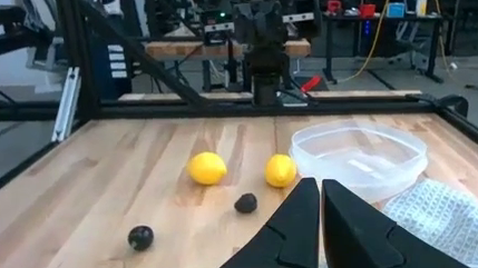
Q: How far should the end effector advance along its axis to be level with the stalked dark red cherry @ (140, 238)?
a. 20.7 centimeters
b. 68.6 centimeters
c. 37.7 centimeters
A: a
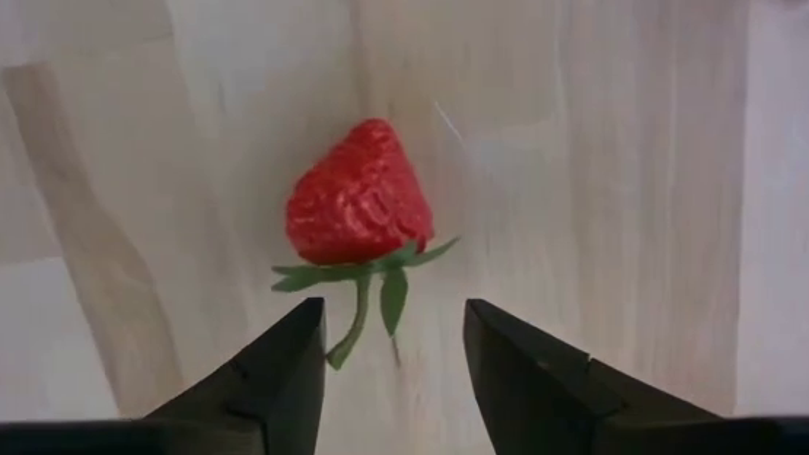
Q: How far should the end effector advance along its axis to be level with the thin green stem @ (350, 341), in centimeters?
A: 2.2 centimeters.
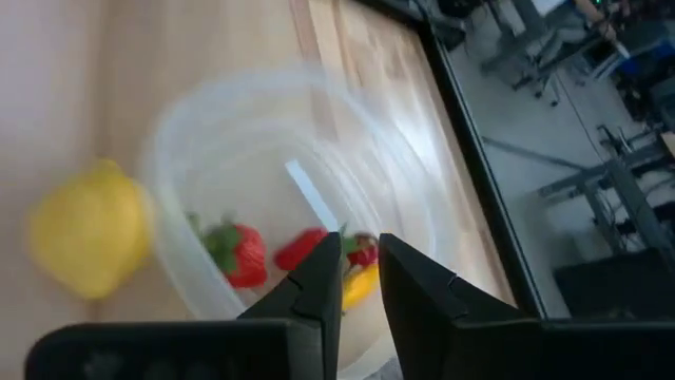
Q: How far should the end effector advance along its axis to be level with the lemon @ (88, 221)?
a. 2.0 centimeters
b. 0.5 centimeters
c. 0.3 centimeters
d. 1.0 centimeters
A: a
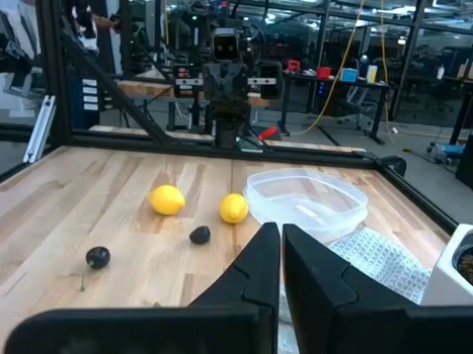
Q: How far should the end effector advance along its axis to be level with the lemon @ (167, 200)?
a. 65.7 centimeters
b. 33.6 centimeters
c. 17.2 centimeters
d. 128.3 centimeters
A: b
